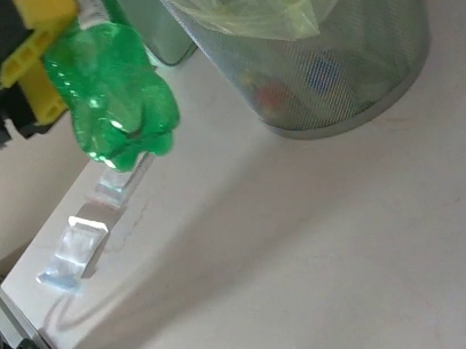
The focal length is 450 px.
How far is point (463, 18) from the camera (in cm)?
47.3
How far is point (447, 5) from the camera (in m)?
0.493
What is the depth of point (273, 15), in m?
0.351
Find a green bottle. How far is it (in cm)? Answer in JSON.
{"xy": [124, 112], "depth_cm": 25.7}
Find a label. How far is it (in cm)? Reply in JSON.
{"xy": [92, 9], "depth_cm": 26.1}
